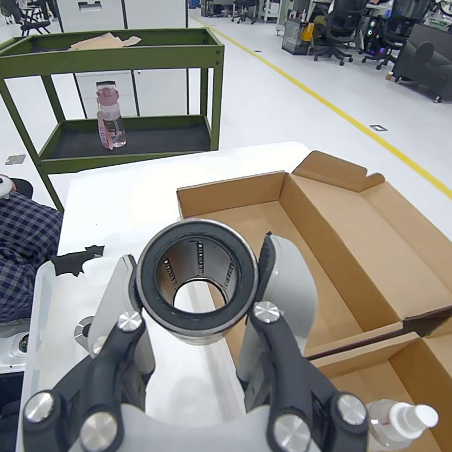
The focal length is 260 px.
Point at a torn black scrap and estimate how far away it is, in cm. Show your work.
Position in the image: (71, 263)
Edges: (55, 269), (102, 255)
Size in pixels = sqrt((102 - 55)^2 + (269 - 255)^2) = 49 px
Real size ≈ 6.1 cm
Distance from the camera = focal length * real size / size in pixels = 260 * 6.1 / 49 = 32.4 cm
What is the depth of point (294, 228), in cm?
47.0
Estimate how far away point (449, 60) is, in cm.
205.9
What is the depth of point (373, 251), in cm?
37.0
